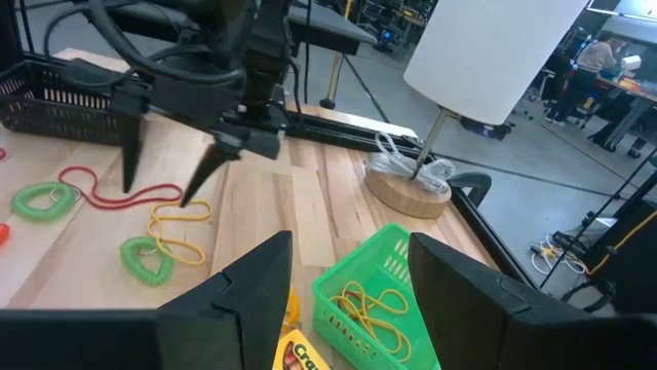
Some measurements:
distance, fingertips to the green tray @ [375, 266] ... 0.286 metres
